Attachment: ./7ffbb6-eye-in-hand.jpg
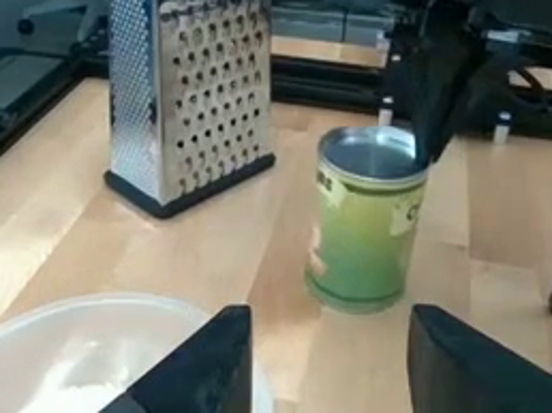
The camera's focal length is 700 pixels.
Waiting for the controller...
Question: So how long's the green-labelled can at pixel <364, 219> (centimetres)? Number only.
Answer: 11.0

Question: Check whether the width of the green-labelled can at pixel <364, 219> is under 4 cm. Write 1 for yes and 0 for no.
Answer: 0

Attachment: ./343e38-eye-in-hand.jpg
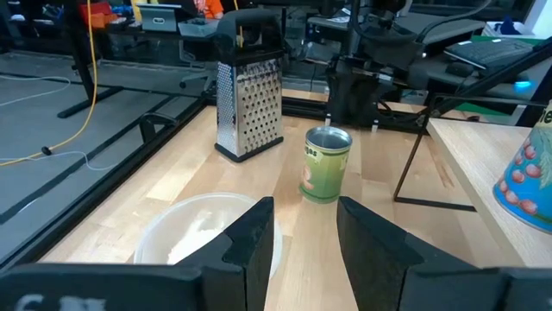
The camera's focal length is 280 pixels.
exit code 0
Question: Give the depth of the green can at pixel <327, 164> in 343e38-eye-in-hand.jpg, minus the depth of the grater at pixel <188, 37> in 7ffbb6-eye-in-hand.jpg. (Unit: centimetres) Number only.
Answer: -7.4

